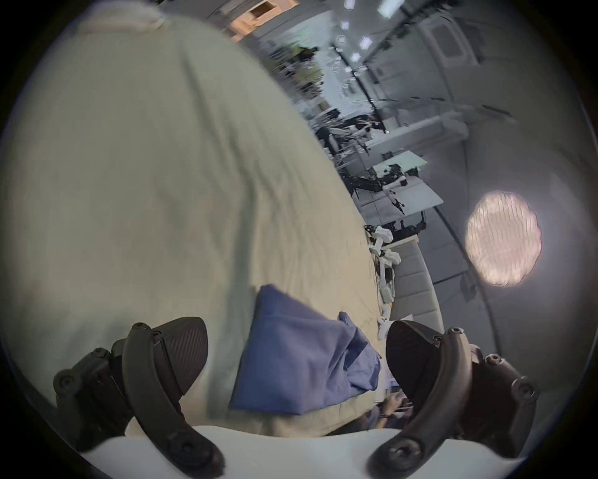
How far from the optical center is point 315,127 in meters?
4.074

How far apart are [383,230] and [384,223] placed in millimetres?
2014

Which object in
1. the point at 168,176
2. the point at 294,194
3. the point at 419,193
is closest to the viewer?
the point at 168,176

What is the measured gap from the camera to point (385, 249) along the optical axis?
1425 millimetres

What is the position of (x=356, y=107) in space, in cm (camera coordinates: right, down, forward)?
(210.8, -492.7, 513.7)

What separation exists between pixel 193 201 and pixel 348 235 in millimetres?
590

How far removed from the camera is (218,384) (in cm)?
10.0

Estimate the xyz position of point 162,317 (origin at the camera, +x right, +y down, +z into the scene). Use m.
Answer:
(-0.095, 0.054, 0.090)

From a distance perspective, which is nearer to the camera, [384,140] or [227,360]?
[227,360]

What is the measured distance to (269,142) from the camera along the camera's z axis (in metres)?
0.338

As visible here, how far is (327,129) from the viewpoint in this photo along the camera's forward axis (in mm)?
3425

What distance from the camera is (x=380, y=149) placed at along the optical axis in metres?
4.888

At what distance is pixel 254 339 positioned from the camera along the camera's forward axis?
14.4cm

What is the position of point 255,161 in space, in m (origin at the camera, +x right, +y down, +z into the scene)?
(-0.073, -0.131, 0.269)

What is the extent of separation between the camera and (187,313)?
0.355 ft

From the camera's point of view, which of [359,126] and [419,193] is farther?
[359,126]

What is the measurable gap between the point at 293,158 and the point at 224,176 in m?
0.281

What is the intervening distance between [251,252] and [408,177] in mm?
3142

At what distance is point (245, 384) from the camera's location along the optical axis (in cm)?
10.8

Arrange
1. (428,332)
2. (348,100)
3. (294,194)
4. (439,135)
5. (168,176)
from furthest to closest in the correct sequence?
1. (348,100)
2. (439,135)
3. (294,194)
4. (168,176)
5. (428,332)

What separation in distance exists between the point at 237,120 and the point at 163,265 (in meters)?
0.282

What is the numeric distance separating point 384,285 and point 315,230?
0.769 m

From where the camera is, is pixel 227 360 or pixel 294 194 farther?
pixel 294 194
